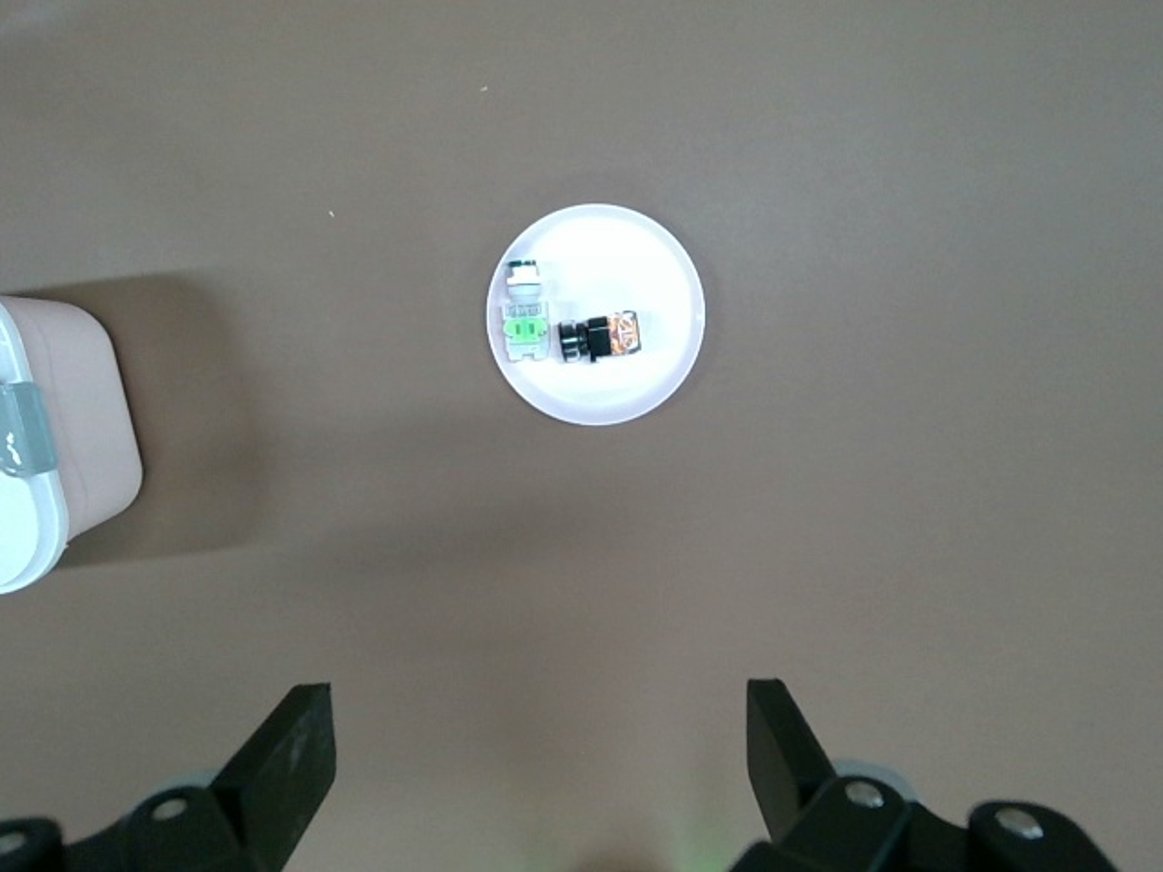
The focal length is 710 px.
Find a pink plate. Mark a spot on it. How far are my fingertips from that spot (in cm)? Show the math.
Where the fingertips would meet: pixel (539, 695), depth ≈ 16.4 cm
Pink plate: pixel (618, 251), depth ≈ 59.5 cm
Ahead = object depth − fingertip depth = 59.5 − 16.4 = 43.1 cm
Right of the fingertips ≈ 3.9 cm
Down from the fingertips ≈ -21.8 cm
Distance = √(ahead² + right² + down²) = √(43.1² + 3.9² + (-21.8)²) = 48.5 cm
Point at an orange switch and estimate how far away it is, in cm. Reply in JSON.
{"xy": [600, 338], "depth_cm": 59.3}
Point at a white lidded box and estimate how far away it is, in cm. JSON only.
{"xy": [46, 455], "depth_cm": 49.5}
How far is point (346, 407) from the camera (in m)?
0.63
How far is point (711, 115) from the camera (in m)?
0.58
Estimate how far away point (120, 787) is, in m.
0.71
